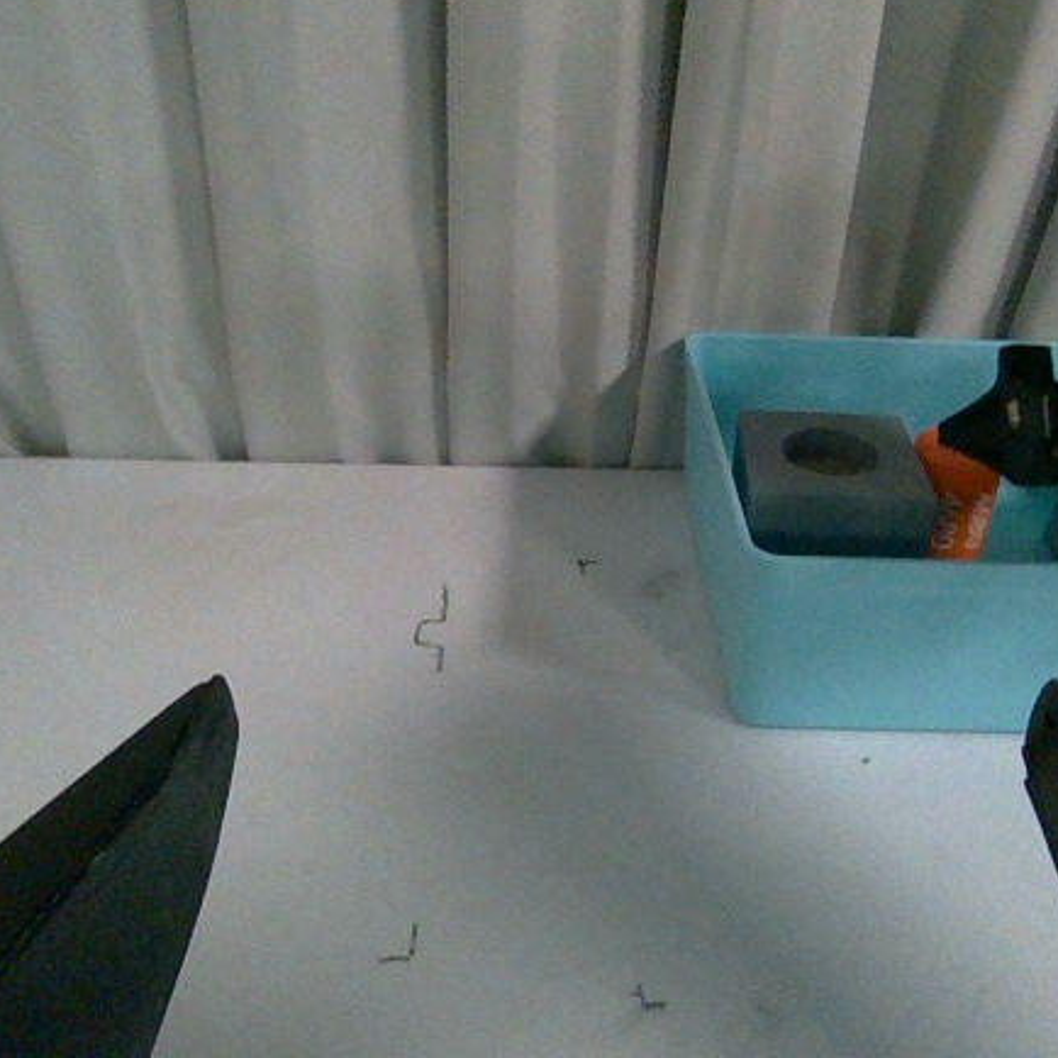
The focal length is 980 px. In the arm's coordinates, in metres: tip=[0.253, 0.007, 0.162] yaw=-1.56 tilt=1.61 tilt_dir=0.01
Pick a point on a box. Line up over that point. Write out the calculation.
Box: at (917, 654)
Spot straight below the gripper: below the picture
Offset right in the picture ~ 0.172 m
Offset up in the picture ~ 0.262 m
Picture right, in the arm's axes = (cos(yaw), sin(yaw)) = (cos(-1.56), sin(-1.56)) = (0.011, -1.000)
Picture up, in the arm's axes = (-sin(yaw), cos(yaw)) = (1.000, 0.011)
Move = offset right * picture right + offset up * picture up = 0.172 * (0.011, -1.000) + 0.262 * (1.000, 0.011) = (0.264, -0.169) m
New position = tip + move = (0.253, 0.007) + (0.264, -0.169) = (0.517, -0.162) m
Length of the move = sqrt(0.264**2 + (-0.169)**2) = 0.313 m
Already lined up (within 0.02 m)? 0.313 >= 0.02, so no
